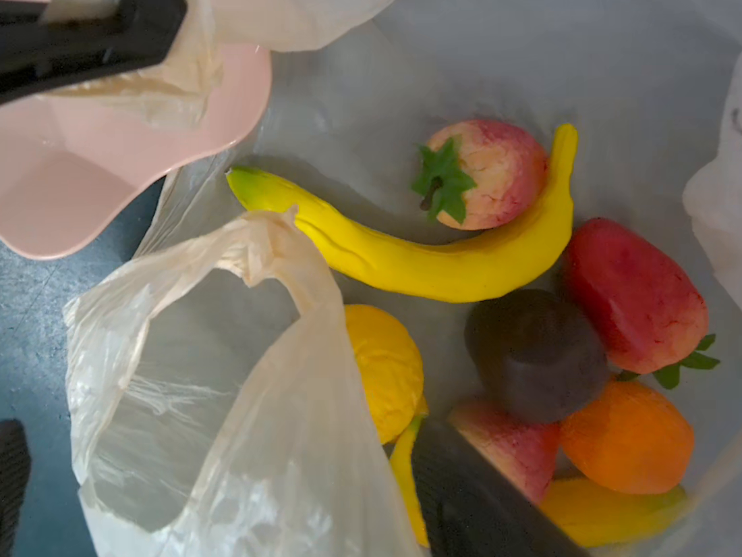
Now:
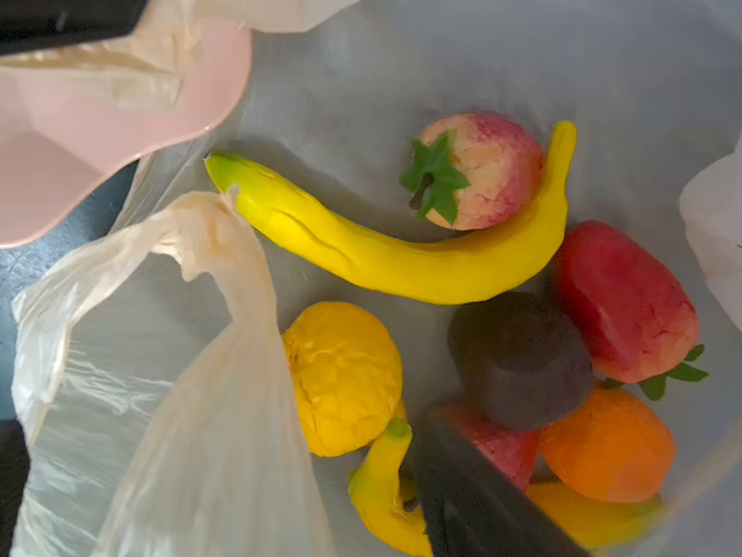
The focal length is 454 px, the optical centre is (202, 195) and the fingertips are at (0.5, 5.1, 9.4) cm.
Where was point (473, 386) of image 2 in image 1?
[493, 381]
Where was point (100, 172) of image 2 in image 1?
[134, 187]
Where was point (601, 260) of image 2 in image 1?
[609, 255]
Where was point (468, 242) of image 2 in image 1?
[478, 242]
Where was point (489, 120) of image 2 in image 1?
[492, 125]
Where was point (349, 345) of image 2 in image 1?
[371, 343]
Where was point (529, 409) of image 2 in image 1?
[547, 403]
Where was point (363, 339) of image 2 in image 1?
[383, 337]
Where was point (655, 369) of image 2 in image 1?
[668, 359]
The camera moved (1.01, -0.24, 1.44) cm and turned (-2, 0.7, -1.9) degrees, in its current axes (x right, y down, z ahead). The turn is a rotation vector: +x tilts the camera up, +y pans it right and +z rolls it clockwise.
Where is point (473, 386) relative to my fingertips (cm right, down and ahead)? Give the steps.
In image 1: (493, 381)
Lens distortion: small
Corrected for the turn = (493, 381) rotated by (2, -0.7, 1.9) degrees = (475, 371)
Disparity in y = 371 - 386 = -15 px
Pixels from centre = 371 - 195 = 176 px
Depth = (focal length * move down - pixels from centre * move ahead) / disparity = (454 * (-0.24) - 176 * 1.44) / (-15) = (-108.96 - 253.44) / (-15) = -362.4 / (-15) = 24.2 cm
Right of the camera ≈ 14.5 cm
Down from the camera ≈ 9.5 cm
From the fingertips = (right, down, depth) - fingertips = (14.5, 9.5, 24.2) - (0.5, 5.1, 9.4) = (14.0, 4.4, 14.8) cm
If I closed now, would that point be between the fingertips? no
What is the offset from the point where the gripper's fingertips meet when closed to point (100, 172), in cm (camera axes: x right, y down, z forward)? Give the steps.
In image 1: (134, 187)
Lens distortion: small
Corrected for the turn = (134, 187) rotated by (2, -0.7, 1.9) degrees = (129, 169)
Disparity in x = 129 - 100 = 29 px
Pixels from centre = 129 - 202 = -73 px
Depth = (focal length * move right - pixels from centre * move ahead) / disparity = (454 * 1.01 - (-73) * 1.44) / 29 = (458.54 - (-105.12)) / 29 = 563.66 / 29 = 19.4 cm
Right of the camera = (x - centre x) * depth / focal length = (100 - 202) * 19.4 / 454 = -4.4 cm
Down from the camera = (y - centre y) * depth / focal length = (172 - 195) * 19.4 / 454 = -1.0 cm
From the fingertips = (right, down, depth) - fingertips = (-4.4, -1.0, 19.4) - (0.5, 5.1, 9.4) = (-4.9, -6.1, 10.0) cm
If I closed now, would that point be between the fingertips? no
